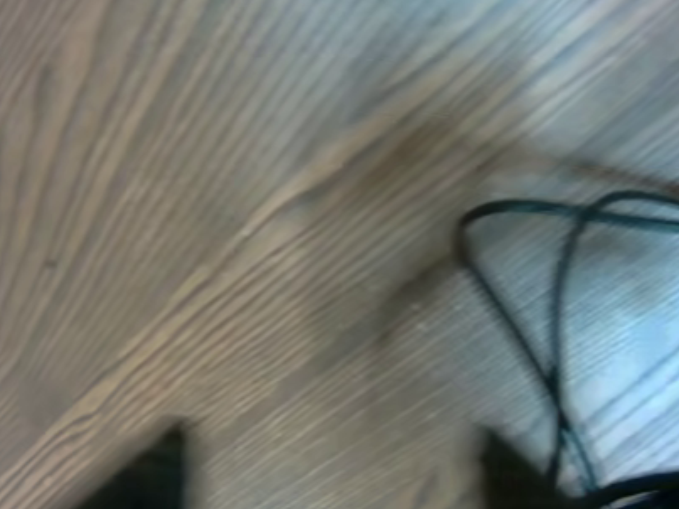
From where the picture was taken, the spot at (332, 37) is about 23cm away.
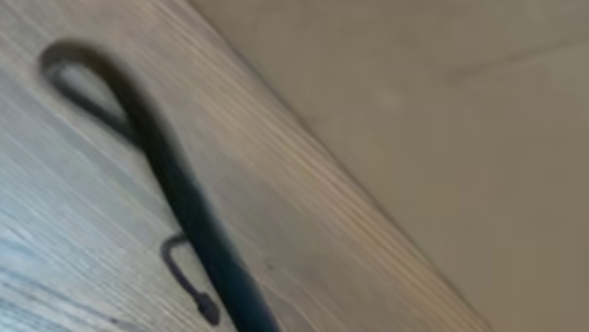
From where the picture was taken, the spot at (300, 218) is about 65cm away.
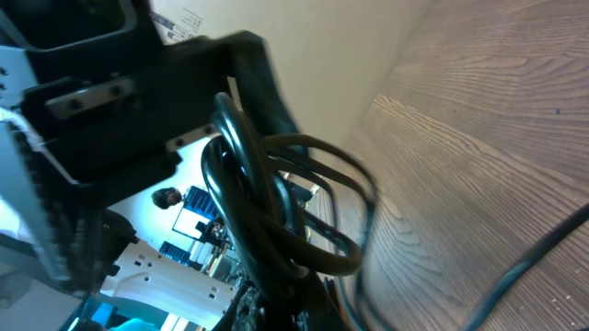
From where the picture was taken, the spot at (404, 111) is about 67cm away.
